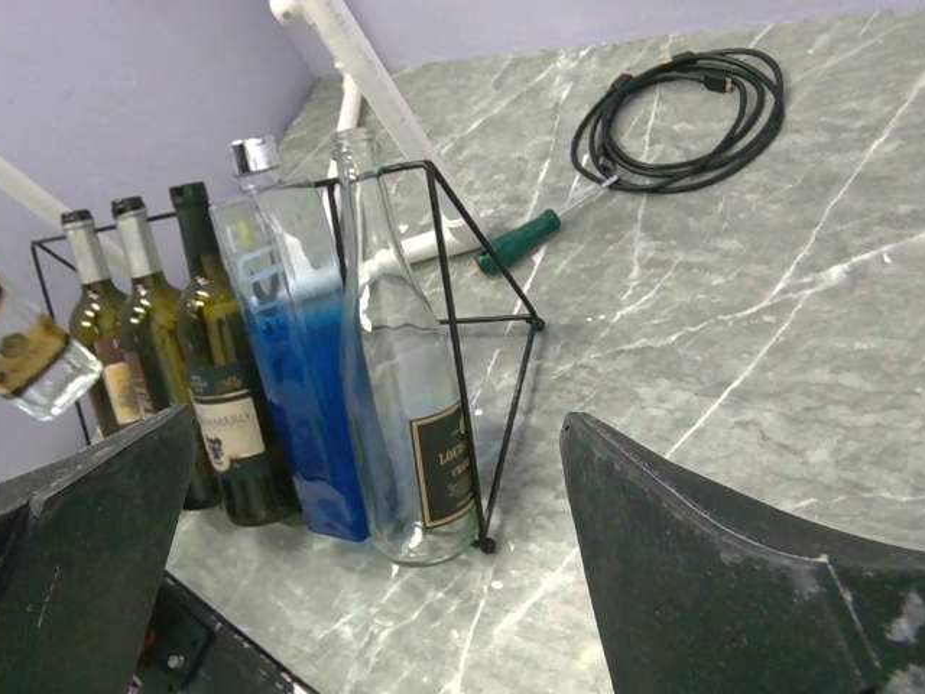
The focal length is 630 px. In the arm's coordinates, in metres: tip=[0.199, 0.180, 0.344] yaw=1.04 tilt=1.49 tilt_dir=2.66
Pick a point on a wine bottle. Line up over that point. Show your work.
Wine bottle: pixel (244, 447)
Spot straight below the gripper: (662, 639)
Offset right in the image ≈ -0.279 m
Offset up in the image ≈ 0.155 m
Image right, in the arm's axes = (cos(yaw), sin(yaw)) = (cos(1.04), sin(1.04)) = (0.506, 0.862)
Image up, in the arm's axes = (-sin(yaw), cos(yaw)) = (-0.862, 0.506)
Move = offset right × image right + offset up × image up = -0.279 × (0.506, 0.862) + 0.155 × (-0.862, 0.506) = (-0.275, -0.162) m
New position = tip + move = (0.199, 0.180) + (-0.275, -0.162) = (-0.076, 0.018) m
Distance to move = √((-0.275)² + (-0.162)²) = 0.319 m
Lined up already (within 0.02 m)? 0.319 ≥ 0.02, so no
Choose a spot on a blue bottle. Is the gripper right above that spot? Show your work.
Blue bottle: pixel (273, 232)
Spot straight below the gripper: (662, 639)
Offset right in the image ≈ -0.164 m
Offset up in the image ≈ 0.244 m
Image right, in the arm's axes = (cos(yaw), sin(yaw)) = (cos(1.04), sin(1.04)) = (0.506, 0.862)
Image up, in the arm's axes = (-sin(yaw), cos(yaw)) = (-0.862, 0.506)
Move = offset right × image right + offset up × image up = -0.164 × (0.506, 0.862) + 0.244 × (-0.862, 0.506) = (-0.293, -0.018) m
New position = tip + move = (0.199, 0.180) + (-0.293, -0.018) = (-0.094, 0.162) m
Distance to move = √((-0.293)² + (-0.018)²) = 0.294 m
Lined up (within 0.02 m)? 0.294 ≥ 0.02, so no
